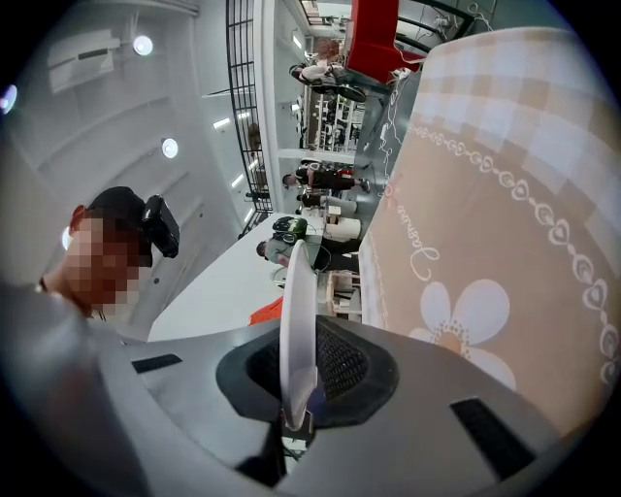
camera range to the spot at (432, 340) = 0.14 m
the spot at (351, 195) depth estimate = 3.92 m
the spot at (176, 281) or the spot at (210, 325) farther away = the spot at (176, 281)
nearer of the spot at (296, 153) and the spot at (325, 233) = the spot at (325, 233)
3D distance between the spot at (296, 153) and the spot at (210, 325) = 4.55 m
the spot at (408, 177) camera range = 0.24 m
